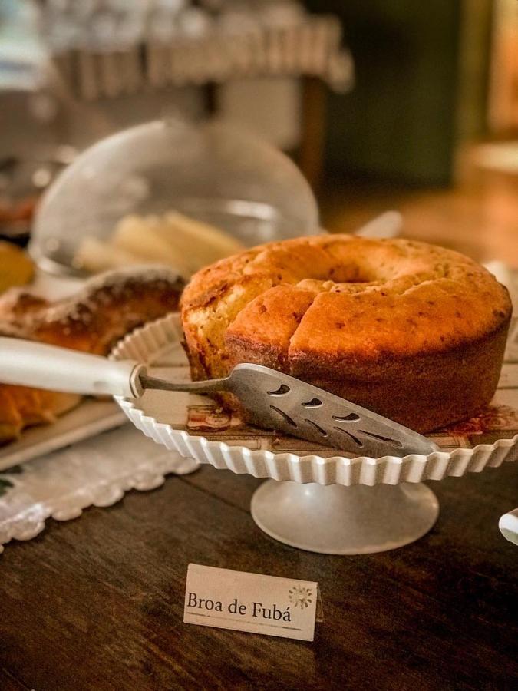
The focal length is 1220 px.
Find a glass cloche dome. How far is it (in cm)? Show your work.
Pixel: (172, 184)
Endpoints: (41, 203), (303, 177)
Span in the image = √((303 - 41)² + (203 - 177)²) = 263 px
Actual span ≈ 30.9 cm
Distance = focal length × actual span / span in the image = 1220 × 30.9 / 263 = 143.3 cm
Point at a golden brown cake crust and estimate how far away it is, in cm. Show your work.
Pixel: (357, 322)
Endpoints: (182, 299), (504, 343)
Span in the image = √((504 - 182)² + (343 - 299)²) = 325 px
Actual span ≈ 21.0 cm
Distance = focal length × actual span / span in the image = 1220 × 21.0 / 325 = 78.8 cm
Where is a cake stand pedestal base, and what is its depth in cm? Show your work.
Pixel: (344, 515)
Endpoints: (252, 514), (437, 517)
Span in the image = √((437 - 252)² + (517 - 514)²) = 185 px
Actual span ≈ 12.7 cm
Distance = focal length × actual span / span in the image = 1220 × 12.7 / 185 = 83.8 cm
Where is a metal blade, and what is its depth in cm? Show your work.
Pixel: (321, 414)
Endpoints: (229, 381), (437, 450)
Span in the image = √((437 - 229)² + (450 - 381)²) = 219 px
Actual span ≈ 13.2 cm
Distance = focal length × actual span / span in the image = 1220 × 13.2 / 219 = 73.5 cm
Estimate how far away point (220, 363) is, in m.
0.816
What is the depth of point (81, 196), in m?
1.411
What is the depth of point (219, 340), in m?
0.814
